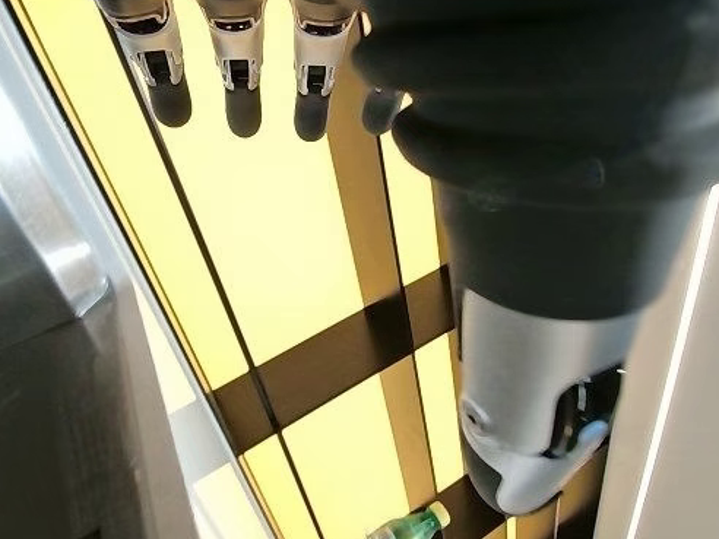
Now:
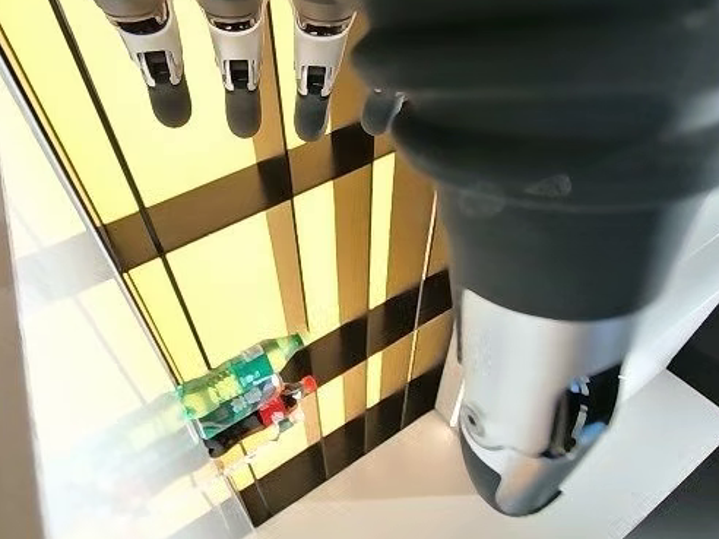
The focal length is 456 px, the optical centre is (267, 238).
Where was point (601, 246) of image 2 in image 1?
on the gripper
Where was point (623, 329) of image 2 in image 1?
on the gripper
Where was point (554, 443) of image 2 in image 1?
on the gripper
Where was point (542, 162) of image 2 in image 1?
on the gripper
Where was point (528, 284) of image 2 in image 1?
on the gripper
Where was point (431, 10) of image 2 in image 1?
on the gripper
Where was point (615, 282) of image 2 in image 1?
on the gripper
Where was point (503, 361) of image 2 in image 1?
on the gripper
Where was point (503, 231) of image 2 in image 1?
on the gripper
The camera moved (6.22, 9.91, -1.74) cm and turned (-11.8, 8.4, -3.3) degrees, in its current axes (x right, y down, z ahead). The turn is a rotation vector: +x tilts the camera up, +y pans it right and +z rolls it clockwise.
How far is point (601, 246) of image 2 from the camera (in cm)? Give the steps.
In image 1: it moves with the camera, so can't triangulate
Estimated depth ≈ 5.9 cm
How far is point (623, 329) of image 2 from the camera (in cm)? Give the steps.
In image 1: it moves with the camera, so can't triangulate
Estimated depth ≈ 6.7 cm
